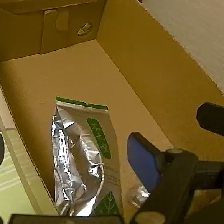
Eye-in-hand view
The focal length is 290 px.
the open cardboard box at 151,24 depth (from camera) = 359 mm.
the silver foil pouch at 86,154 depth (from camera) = 319 mm.
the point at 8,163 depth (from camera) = 331 mm.
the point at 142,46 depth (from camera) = 393 mm.
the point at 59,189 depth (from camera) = 308 mm.
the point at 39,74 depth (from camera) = 416 mm.
